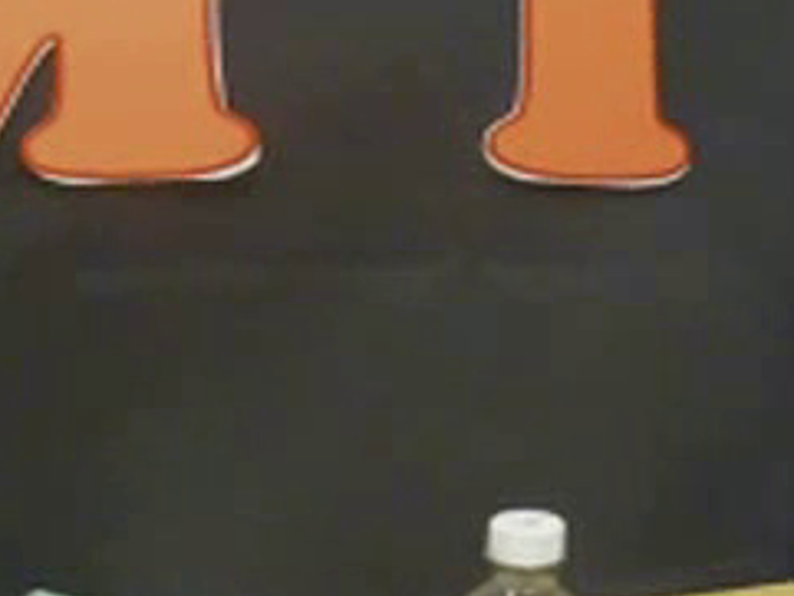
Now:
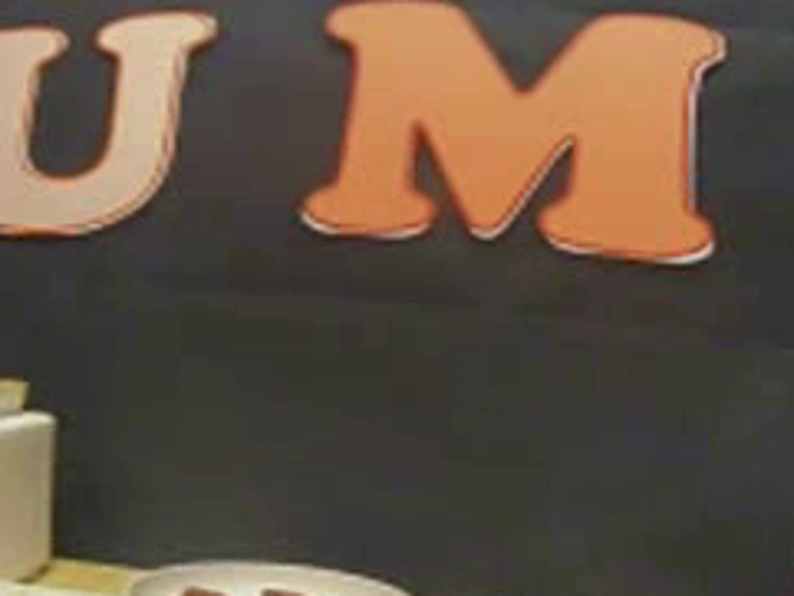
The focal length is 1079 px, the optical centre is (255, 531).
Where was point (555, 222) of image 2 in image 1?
[43, 149]
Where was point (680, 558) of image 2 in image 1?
[282, 556]
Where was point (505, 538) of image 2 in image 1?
[55, 561]
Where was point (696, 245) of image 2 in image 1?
[236, 153]
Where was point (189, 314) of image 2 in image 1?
out of view
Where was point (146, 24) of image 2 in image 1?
out of view
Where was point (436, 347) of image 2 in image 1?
out of view
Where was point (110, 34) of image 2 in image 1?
out of view
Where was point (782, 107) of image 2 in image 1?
out of view
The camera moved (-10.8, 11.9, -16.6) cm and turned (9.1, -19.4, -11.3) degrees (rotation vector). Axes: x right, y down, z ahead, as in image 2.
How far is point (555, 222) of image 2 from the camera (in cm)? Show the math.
Match in image 1: (43, 149)
Lens distortion: too large to triangulate
Depth by eye ≈ 78.5 cm
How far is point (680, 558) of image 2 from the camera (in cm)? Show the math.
Match in image 1: (282, 556)
Lens distortion: too large to triangulate
Depth by eye ≈ 79.7 cm
